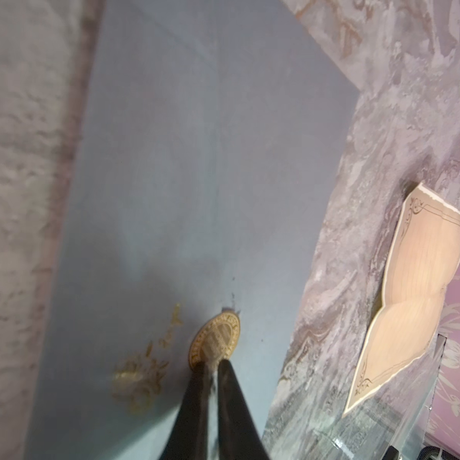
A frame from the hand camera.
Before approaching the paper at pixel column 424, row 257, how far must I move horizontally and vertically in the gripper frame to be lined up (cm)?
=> right: 19.9 cm / down: 4.7 cm
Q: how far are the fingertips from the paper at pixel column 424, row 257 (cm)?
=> 24.9 cm
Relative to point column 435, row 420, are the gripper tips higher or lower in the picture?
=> higher
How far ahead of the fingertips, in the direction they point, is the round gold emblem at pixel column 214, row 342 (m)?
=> 0.006 m
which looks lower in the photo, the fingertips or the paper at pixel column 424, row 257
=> the fingertips
